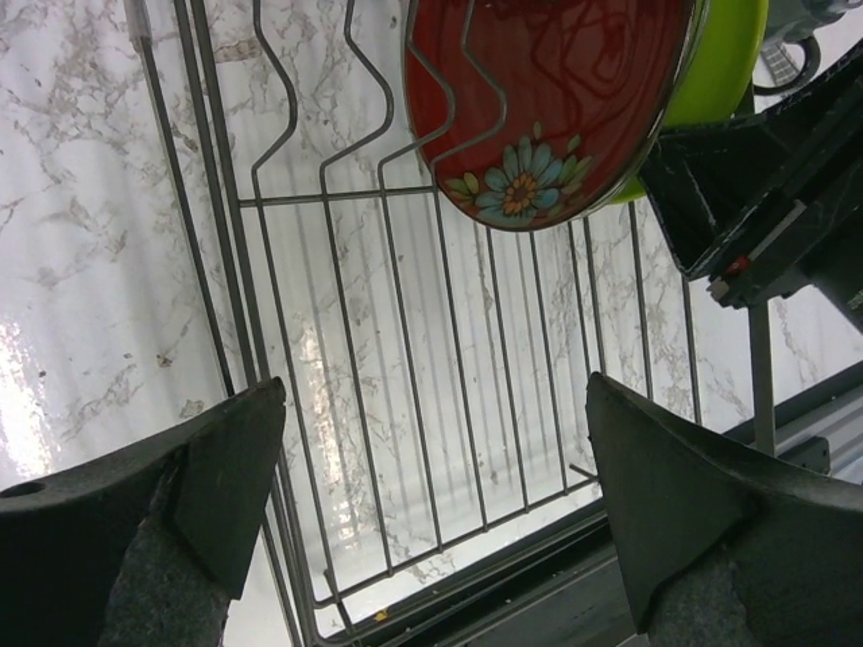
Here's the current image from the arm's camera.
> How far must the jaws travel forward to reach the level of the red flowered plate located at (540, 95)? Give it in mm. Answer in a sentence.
The gripper's remaining advance to be level with the red flowered plate located at (540, 95) is 138 millimeters.
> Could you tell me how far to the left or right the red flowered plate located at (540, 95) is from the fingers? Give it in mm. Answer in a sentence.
Relative to the jaws, the side-to-side position of the red flowered plate located at (540, 95) is 45 millimeters right.
